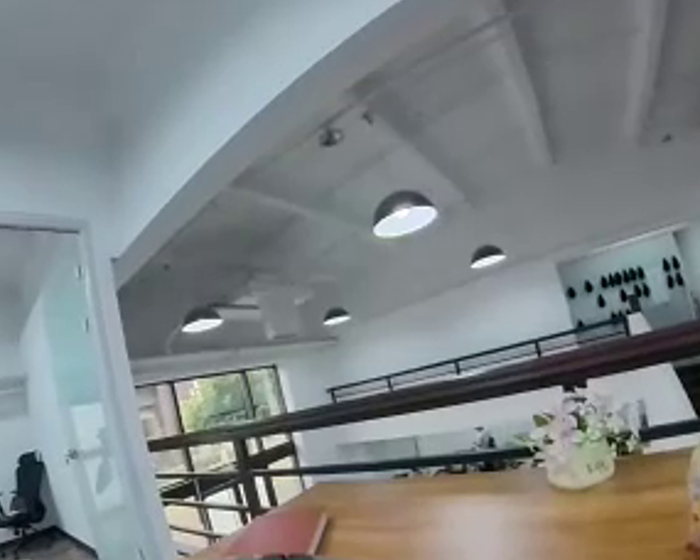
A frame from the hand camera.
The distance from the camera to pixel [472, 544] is 47 cm.
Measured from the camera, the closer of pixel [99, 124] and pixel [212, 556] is pixel [212, 556].
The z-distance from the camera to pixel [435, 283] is 667 cm.
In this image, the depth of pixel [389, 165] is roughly 483 cm.
